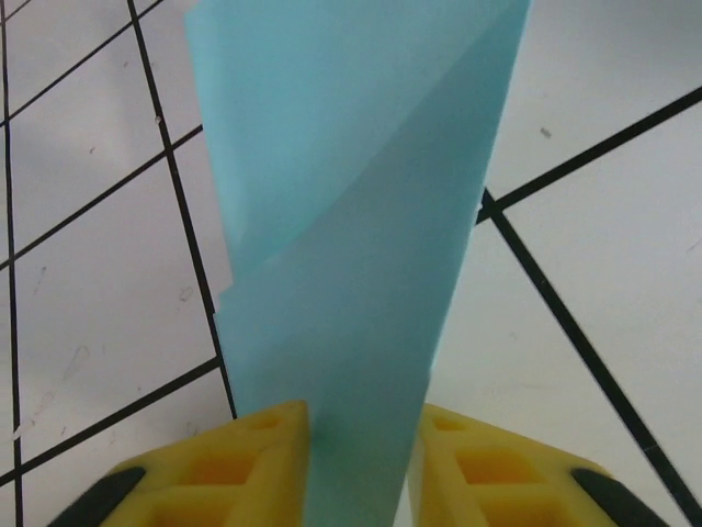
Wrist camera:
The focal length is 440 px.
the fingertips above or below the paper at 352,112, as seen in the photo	Below.
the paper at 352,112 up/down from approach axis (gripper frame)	0.05 m up.
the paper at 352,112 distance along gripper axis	0.09 m.
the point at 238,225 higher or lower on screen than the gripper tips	Higher.
